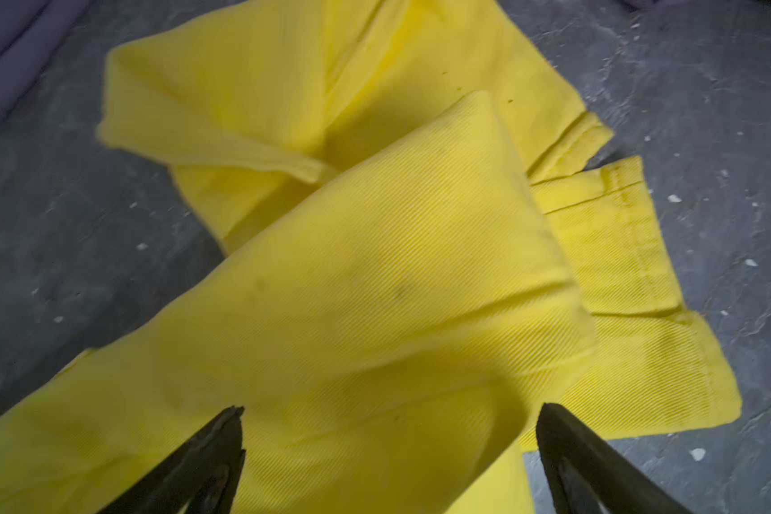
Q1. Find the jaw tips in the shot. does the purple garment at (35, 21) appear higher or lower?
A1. higher

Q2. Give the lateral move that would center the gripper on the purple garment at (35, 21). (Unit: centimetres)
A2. left: 23 cm

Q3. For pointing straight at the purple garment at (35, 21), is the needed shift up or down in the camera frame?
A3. up

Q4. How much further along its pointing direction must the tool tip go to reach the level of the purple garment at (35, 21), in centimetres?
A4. about 17 cm

